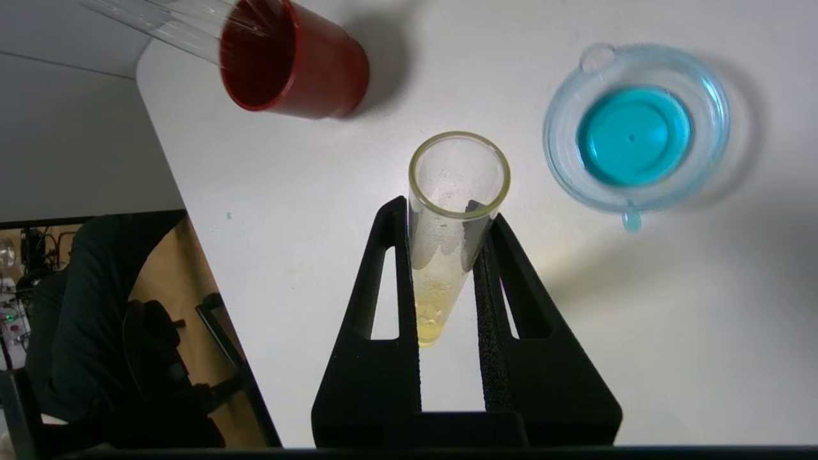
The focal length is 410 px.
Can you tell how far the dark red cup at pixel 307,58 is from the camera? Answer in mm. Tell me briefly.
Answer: In camera coordinates, the dark red cup at pixel 307,58 has a depth of 272 millimeters.
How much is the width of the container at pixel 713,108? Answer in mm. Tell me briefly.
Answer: To grasp the container at pixel 713,108, the gripper must open about 102 millimeters.
